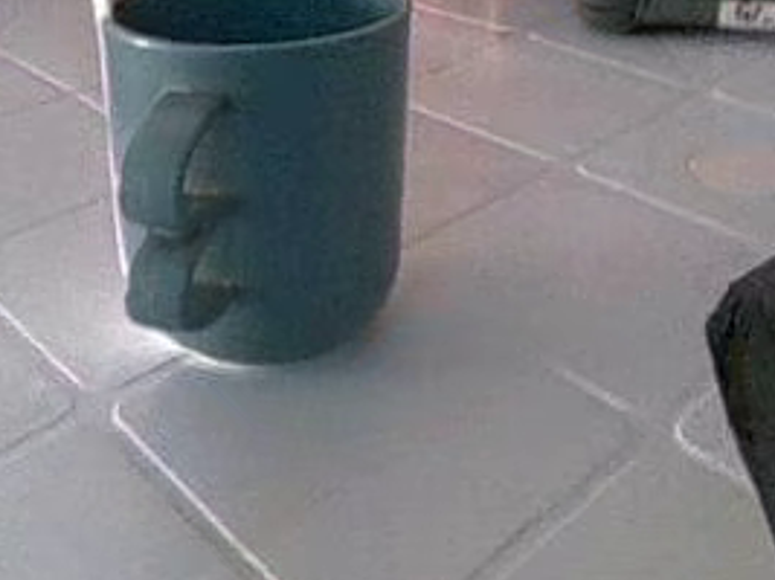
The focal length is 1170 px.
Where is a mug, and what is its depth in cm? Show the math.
Location: (251, 163)
Edge pixels: (114, 159), (401, 169)
Apparent size = sqrt((401 - 114)**2 + (169 - 159)**2) = 287 px
Real size ~ 6.9 cm
Depth = focal length * real size / apparent size = 1170 * 6.9 / 287 = 28.1 cm
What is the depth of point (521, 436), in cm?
27.5
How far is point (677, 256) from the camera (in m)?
0.357
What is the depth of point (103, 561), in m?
0.242
